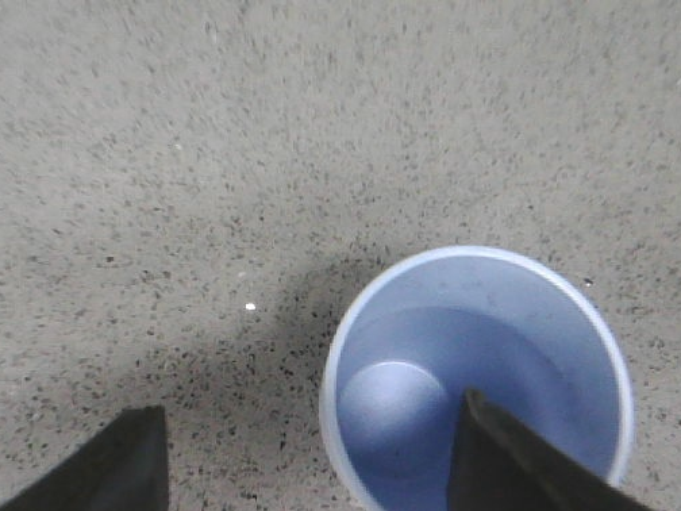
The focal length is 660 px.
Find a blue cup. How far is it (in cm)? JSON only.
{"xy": [457, 318], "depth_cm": 22.3}
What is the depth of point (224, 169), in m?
0.291
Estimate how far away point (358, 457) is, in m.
0.262
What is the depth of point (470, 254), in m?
0.176
